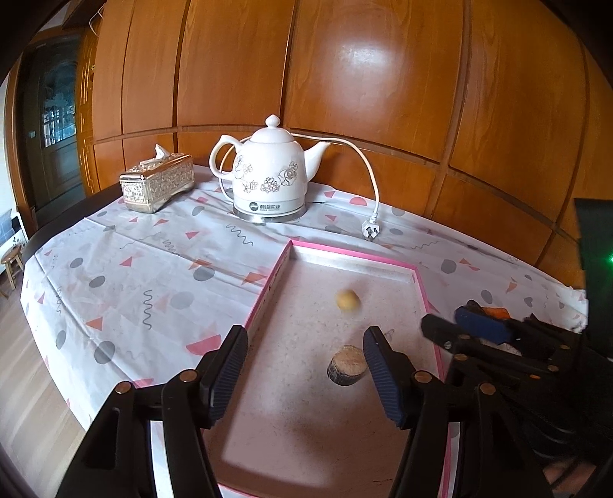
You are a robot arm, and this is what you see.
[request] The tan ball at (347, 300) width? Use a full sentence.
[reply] Side to side, the width of the tan ball at (347, 300) is about 3.0 cm.
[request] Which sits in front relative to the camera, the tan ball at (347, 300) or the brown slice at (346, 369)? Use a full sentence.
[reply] In the comparison between the tan ball at (347, 300) and the brown slice at (346, 369), the closer to the camera is the brown slice.
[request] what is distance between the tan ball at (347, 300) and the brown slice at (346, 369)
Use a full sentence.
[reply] The distance of the tan ball at (347, 300) from the brown slice at (346, 369) is about 10.7 cm.
